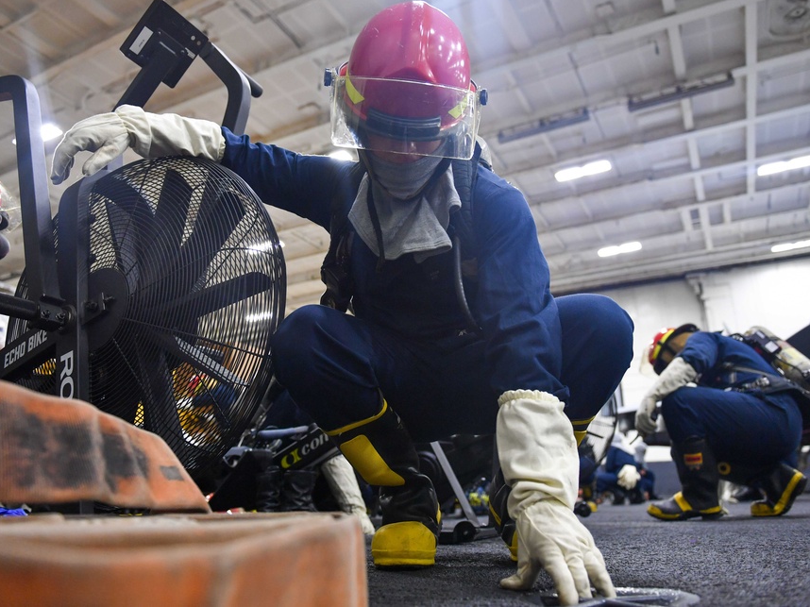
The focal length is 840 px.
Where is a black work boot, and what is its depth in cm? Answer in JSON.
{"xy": [396, 489], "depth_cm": 161.0}
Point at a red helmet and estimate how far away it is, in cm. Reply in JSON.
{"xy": [406, 86], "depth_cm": 155.3}
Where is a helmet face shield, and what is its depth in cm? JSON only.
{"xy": [402, 116], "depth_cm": 155.5}
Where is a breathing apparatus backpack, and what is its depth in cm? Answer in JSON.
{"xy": [790, 366], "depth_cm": 352.5}
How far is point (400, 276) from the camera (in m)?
1.658
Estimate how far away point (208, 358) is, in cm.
145.8
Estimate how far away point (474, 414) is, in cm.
171.1
